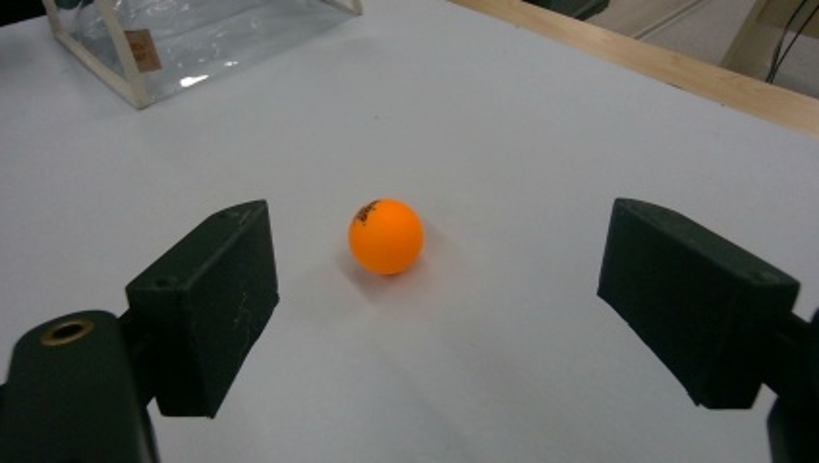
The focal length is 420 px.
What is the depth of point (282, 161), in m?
0.30
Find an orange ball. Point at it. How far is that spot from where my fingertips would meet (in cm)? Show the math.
Where the fingertips would meet: pixel (442, 255), depth ≈ 11.2 cm
Orange ball: pixel (385, 236), depth ≈ 21.0 cm
Forward = object depth - fingertip depth = 21.0 - 11.2 = 9.8 cm
Right of the fingertips ≈ -2.1 cm
Down from the fingertips ≈ -0.4 cm
Total distance = √(forward² + right² + down²) = √(9.8² + (-2.1)² + (-0.4)²) = 10.0 cm
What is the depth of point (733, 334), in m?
0.07
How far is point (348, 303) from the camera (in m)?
0.22
